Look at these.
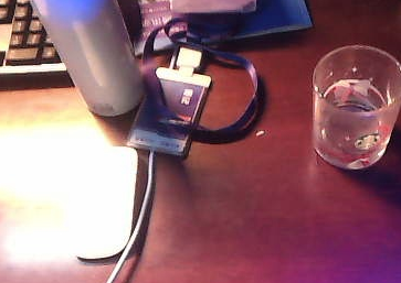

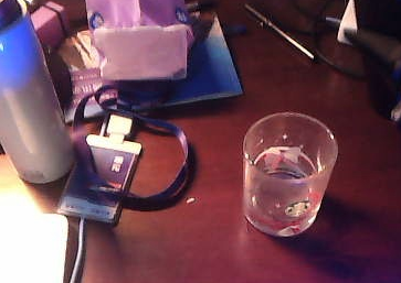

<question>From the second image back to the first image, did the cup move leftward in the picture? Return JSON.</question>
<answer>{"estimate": "no"}</answer>
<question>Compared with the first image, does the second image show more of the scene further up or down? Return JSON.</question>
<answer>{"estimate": "up"}</answer>
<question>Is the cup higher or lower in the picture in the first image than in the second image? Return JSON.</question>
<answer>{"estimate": "higher"}</answer>
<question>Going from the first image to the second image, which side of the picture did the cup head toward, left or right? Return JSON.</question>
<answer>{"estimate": "left"}</answer>
